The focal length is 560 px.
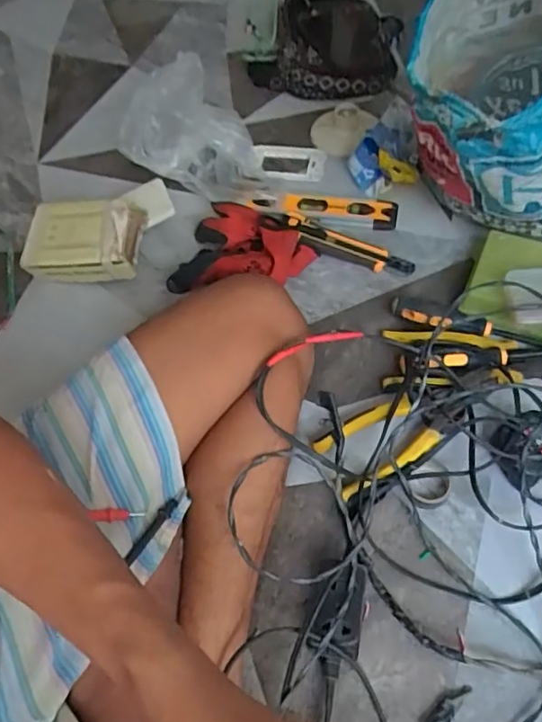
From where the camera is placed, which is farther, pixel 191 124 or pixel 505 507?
pixel 191 124

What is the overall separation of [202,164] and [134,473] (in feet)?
1.67

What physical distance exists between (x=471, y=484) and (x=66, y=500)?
0.36m

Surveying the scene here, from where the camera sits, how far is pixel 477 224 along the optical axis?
72.2 centimetres

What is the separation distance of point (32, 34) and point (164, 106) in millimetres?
540

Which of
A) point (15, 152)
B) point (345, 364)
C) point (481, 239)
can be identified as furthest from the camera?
point (15, 152)

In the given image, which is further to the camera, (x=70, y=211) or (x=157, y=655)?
(x=70, y=211)

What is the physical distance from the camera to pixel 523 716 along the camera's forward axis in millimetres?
440

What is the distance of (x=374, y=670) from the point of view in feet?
1.54

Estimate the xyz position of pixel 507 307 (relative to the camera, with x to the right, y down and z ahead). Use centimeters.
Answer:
(25.2, -5.7, 59.2)

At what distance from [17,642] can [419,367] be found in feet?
1.41

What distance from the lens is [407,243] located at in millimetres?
728

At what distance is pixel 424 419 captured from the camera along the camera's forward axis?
57.4 centimetres

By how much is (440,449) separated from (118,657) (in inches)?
14.90

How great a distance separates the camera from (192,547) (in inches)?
18.19

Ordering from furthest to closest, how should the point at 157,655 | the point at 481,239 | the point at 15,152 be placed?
the point at 15,152, the point at 481,239, the point at 157,655

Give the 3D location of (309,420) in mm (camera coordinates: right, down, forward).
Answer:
(43, 65, 614)

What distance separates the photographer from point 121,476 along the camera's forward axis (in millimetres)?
453

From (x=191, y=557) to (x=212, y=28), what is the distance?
95.7 centimetres

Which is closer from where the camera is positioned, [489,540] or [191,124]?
[489,540]

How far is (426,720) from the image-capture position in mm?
444

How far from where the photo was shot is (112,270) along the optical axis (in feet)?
2.29

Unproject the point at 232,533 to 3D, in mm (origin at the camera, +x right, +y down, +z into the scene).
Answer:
(-31, 142, 463)
